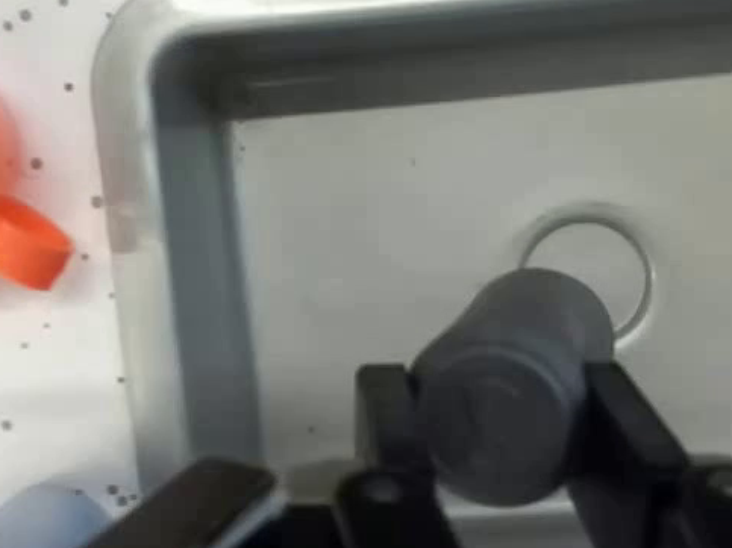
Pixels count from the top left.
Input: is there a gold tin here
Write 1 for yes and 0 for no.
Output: 0
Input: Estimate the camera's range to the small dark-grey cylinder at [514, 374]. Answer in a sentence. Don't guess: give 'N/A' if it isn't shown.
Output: From where the picture was taken, the small dark-grey cylinder at [514, 374] is about 15.9 cm away.
